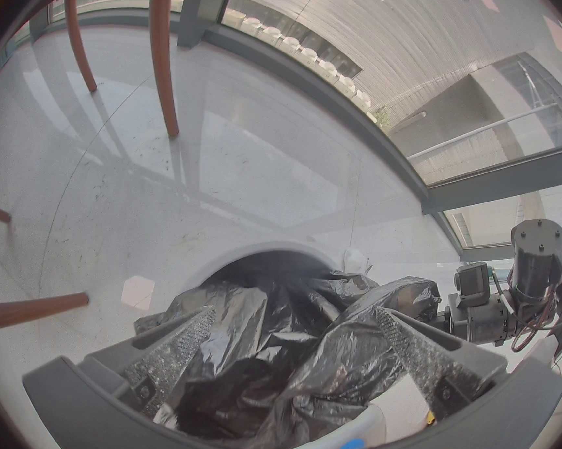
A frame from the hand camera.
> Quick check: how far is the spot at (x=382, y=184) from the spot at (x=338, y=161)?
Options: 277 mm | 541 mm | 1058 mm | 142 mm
277 mm
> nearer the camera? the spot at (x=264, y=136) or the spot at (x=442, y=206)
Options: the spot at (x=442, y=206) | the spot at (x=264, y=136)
the spot at (x=264, y=136)
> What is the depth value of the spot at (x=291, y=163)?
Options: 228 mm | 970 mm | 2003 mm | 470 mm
470 mm
